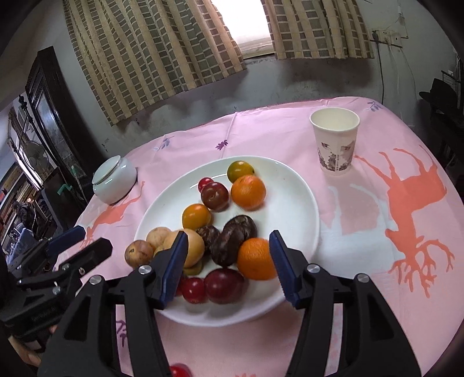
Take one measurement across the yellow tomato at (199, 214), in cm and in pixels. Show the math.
Actual size ≈ 4.1 cm
Endpoints: (182, 221), (210, 211)
Size in pixels = √((210 − 182)² + (221 − 211)²) = 30 px
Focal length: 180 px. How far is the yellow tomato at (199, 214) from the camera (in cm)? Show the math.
Depth = focal length × actual size / size in pixels = 180 × 4.1 / 30 = 24.6 cm
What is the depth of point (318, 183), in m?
0.235
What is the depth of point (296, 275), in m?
0.073
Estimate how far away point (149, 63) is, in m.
0.633
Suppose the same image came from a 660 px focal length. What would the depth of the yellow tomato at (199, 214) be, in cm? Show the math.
Depth = focal length × actual size / size in pixels = 660 × 4.1 / 30 = 90.2 cm
